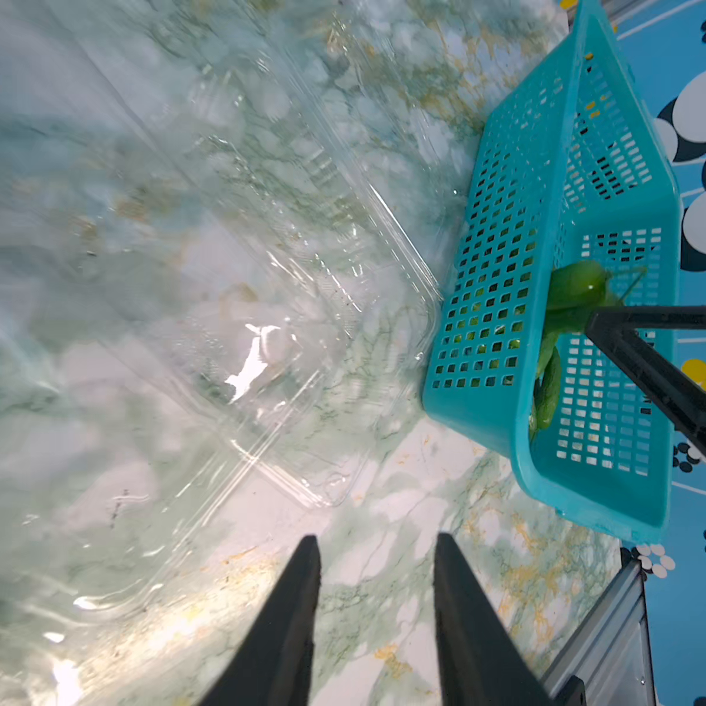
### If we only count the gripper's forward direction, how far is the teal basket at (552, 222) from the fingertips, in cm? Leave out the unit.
17.3

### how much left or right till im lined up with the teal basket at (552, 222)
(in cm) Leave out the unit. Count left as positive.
-10.8

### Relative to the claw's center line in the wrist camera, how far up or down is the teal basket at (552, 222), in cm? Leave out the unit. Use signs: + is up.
+3.7

